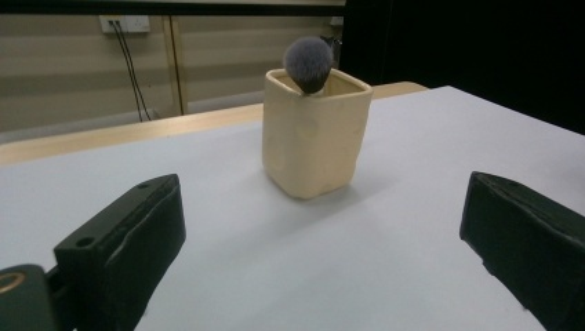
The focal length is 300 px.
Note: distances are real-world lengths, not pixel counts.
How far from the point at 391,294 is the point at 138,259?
0.654 ft

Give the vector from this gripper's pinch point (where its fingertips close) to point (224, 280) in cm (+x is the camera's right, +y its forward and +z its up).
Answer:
(-6.0, 10.4, -7.6)

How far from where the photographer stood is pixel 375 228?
276 millimetres

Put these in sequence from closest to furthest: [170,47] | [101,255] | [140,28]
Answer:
1. [101,255]
2. [140,28]
3. [170,47]

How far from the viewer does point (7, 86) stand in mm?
1057

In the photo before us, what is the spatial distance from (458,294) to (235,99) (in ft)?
5.127

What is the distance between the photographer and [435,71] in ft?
4.056

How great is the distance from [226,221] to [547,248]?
0.234 m

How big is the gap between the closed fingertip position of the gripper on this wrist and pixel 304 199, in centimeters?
18.9

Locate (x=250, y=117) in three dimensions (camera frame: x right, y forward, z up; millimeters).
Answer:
(-70, 492, 78)

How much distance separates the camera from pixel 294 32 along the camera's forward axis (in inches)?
64.87

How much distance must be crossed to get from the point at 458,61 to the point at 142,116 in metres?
1.362

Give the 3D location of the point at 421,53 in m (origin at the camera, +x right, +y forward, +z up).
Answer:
(0.551, 1.280, 0.483)

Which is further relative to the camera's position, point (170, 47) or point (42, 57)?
point (170, 47)

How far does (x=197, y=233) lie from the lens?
0.252m

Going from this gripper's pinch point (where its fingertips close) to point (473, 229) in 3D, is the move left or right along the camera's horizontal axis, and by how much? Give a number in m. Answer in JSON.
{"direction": "right", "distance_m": 0.044}

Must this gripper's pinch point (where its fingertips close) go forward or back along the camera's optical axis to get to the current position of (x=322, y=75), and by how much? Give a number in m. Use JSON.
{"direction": "forward", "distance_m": 0.098}

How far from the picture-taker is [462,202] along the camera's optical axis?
1.047 ft

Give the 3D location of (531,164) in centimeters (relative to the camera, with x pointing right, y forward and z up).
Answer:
(32.2, 40.0, 0.1)

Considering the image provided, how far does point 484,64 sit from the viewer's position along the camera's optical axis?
1038 mm

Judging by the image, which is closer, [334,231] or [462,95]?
[334,231]

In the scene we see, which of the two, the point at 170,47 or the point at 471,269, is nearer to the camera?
the point at 471,269

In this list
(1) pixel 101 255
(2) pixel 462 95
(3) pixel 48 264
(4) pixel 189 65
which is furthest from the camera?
(4) pixel 189 65

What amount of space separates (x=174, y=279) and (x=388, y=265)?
16.5cm

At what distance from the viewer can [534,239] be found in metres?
0.069

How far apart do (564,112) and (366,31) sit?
823mm

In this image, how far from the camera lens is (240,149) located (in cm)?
36.9
